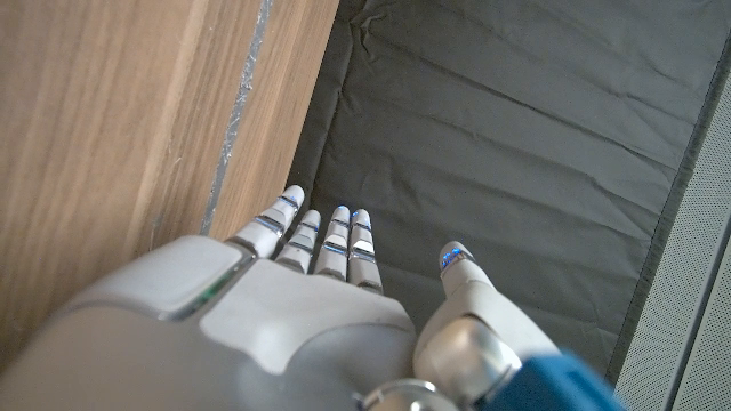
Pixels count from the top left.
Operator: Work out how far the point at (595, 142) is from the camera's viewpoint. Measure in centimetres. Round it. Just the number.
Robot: 55
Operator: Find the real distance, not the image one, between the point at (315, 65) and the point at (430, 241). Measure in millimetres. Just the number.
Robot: 377
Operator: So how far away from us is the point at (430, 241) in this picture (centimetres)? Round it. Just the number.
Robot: 53
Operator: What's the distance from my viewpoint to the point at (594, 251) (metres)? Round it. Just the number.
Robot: 0.57
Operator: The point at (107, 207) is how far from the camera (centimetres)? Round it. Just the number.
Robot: 14
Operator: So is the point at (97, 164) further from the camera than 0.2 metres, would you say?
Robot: no
